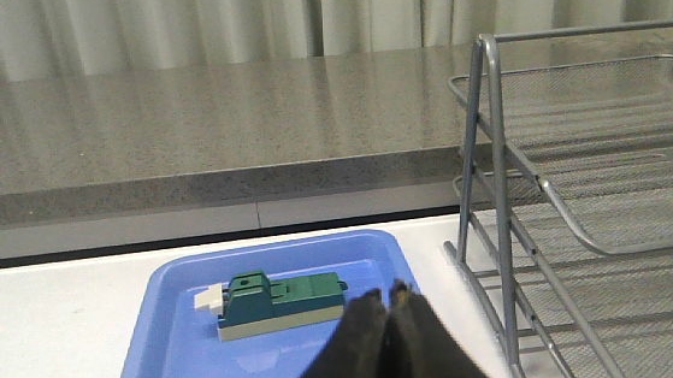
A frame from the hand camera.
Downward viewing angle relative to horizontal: 25 degrees
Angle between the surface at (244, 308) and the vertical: 10 degrees
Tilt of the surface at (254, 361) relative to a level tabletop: 0 degrees
